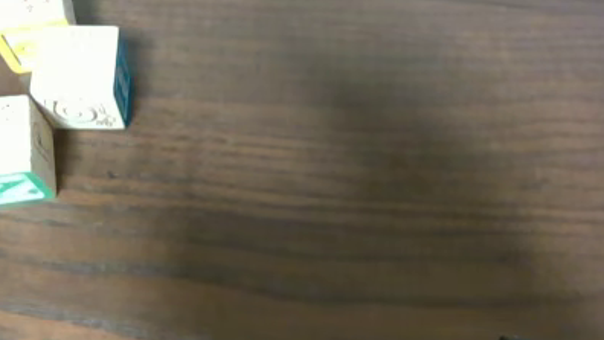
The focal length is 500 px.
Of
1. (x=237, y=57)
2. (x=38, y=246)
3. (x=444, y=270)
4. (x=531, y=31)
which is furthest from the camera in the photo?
(x=531, y=31)

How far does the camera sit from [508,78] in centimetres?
24.1

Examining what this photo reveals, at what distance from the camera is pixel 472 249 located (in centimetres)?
20.6

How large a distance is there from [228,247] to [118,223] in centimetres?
4.4

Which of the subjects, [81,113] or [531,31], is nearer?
[81,113]

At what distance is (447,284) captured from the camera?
198 millimetres

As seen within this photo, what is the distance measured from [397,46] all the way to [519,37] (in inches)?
2.33

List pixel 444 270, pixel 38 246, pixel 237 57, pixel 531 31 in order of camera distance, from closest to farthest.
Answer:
pixel 38 246 < pixel 444 270 < pixel 237 57 < pixel 531 31

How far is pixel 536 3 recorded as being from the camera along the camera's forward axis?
26.1cm

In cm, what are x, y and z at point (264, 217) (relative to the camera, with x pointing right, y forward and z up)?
(-1.5, 19.6, -1.9)

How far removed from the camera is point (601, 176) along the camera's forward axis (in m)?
0.228

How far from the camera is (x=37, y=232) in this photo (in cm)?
17.8

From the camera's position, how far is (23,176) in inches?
6.29

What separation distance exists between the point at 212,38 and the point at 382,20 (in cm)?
8.0

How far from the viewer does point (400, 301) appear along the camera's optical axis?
193mm

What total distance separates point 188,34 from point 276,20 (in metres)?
0.041

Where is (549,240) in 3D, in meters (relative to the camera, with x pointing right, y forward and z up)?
(0.099, 0.213, -0.029)

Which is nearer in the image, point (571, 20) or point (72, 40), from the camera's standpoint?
point (72, 40)

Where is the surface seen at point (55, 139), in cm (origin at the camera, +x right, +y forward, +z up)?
(-10.2, 19.3, 1.3)

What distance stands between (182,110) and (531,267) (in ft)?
0.508

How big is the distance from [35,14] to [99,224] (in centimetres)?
8.4

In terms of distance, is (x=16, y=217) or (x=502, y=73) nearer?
(x=16, y=217)

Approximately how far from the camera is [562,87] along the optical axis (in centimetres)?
24.3
